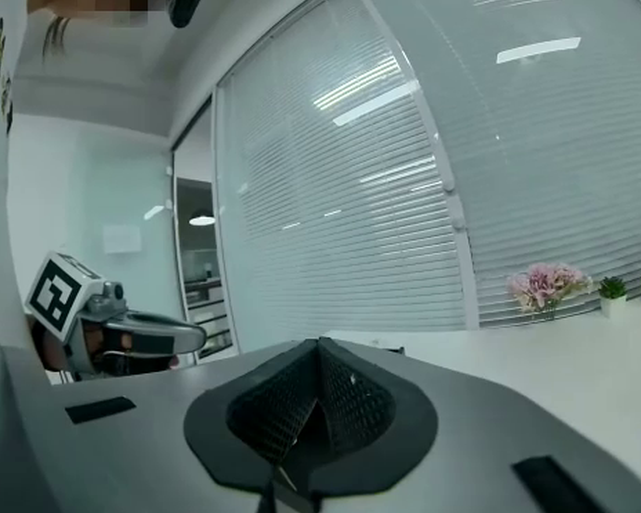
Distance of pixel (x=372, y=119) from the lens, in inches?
22.6

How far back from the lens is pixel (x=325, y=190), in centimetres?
69.8

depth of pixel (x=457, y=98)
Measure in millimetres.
418

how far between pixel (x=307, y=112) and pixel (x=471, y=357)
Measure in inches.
36.5

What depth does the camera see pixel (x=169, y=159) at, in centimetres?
175.9

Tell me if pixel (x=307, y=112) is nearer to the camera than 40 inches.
Yes

